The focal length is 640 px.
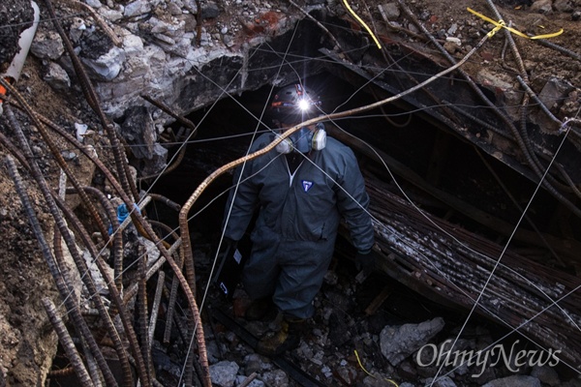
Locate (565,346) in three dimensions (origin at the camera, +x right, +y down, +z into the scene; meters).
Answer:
(2.06, 1.15, 4.79)

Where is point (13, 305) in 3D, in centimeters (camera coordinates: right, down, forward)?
(-135, 55, 312)

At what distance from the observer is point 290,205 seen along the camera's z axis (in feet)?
15.3

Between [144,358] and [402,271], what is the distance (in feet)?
8.74

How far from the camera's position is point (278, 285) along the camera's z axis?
203 inches

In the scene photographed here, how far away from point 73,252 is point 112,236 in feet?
1.11

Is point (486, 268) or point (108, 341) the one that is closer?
point (108, 341)

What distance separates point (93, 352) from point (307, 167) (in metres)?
2.30

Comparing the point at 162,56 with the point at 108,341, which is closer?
the point at 108,341

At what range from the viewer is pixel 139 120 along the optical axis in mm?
4516

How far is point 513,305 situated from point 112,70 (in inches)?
136

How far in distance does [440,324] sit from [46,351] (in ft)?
11.3

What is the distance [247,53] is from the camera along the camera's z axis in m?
5.21

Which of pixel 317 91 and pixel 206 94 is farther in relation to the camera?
pixel 317 91

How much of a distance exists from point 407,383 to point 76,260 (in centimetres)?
346

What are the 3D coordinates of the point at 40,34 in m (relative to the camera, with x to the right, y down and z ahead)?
(-1.64, -1.05, 4.20)

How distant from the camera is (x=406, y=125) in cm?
565

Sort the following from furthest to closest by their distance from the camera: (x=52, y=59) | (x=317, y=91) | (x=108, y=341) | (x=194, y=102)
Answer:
1. (x=317, y=91)
2. (x=194, y=102)
3. (x=52, y=59)
4. (x=108, y=341)

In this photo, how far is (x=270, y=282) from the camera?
5207 millimetres

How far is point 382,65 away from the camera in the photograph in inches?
214

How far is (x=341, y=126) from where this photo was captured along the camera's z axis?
619 cm

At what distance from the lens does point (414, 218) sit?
5.51 m

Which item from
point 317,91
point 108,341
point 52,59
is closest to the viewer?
point 108,341
